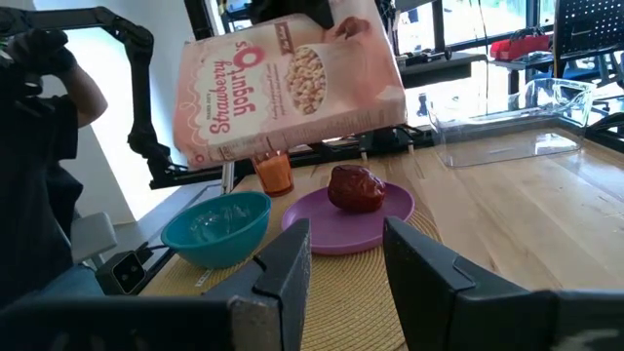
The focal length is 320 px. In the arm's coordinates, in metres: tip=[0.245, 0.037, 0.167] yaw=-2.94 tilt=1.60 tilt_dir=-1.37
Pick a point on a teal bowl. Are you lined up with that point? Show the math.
Teal bowl: at (216, 227)
Spot straight below the gripper: below the image
Error right in the image ≈ -0.201 m
Error up in the image ≈ 0.343 m
Image right, in the arm's axes = (cos(yaw), sin(yaw)) = (cos(-2.94), sin(-2.94)) = (-0.980, -0.200)
Image up, in the arm's axes = (-sin(yaw), cos(yaw)) = (0.200, -0.980)
Move = error right * image right + error up * image up = -0.201 * (-0.980, -0.200) + 0.343 * (0.200, -0.980) = (0.266, -0.296) m
Goal = tip + move = (0.245, 0.037) + (0.266, -0.296) = (0.511, -0.259) m
Distance to move = sqrt(0.266^2 + (-0.296)^2) = 0.398 m
Lined up (within 0.02 m)? 0.398 >= 0.02, so no
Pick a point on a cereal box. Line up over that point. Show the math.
Cereal box: at (292, 83)
Spot straight below the gripper: below the image
Error right in the image ≈ -0.036 m
Error up in the image ≈ 0.304 m
Image right, in the arm's axes = (cos(yaw), sin(yaw)) = (cos(-2.94), sin(-2.94)) = (-0.980, -0.200)
Image up, in the arm's axes = (-sin(yaw), cos(yaw)) = (0.200, -0.980)
Move = error right * image right + error up * image up = -0.036 * (-0.980, -0.200) + 0.304 * (0.200, -0.980) = (0.096, -0.291) m
Goal = tip + move = (0.245, 0.037) + (0.096, -0.291) = (0.341, -0.254) m
Distance to move = sqrt(0.096^2 + (-0.291)^2) = 0.306 m
Lined up before moving (within 0.02 m)? 0.306 >= 0.02, so no
